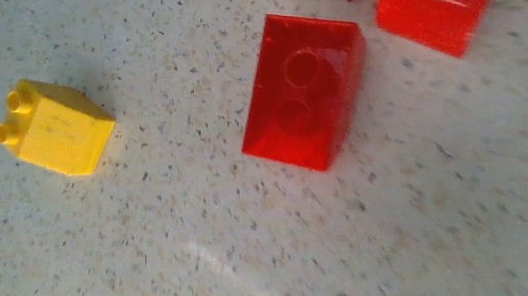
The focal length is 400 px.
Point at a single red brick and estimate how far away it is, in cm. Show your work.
Position in the image: (304, 92)
Endpoints: (291, 164), (318, 19)
Size in the image = sqrt((318 - 291)^2 + (164 - 19)^2) = 147 px
Real size: about 4.7 cm
Depth = focal length * real size / size in the image = 400 * 4.7 / 147 = 12.8 cm
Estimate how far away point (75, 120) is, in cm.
17.6
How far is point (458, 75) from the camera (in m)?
0.135
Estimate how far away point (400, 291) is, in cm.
14.7
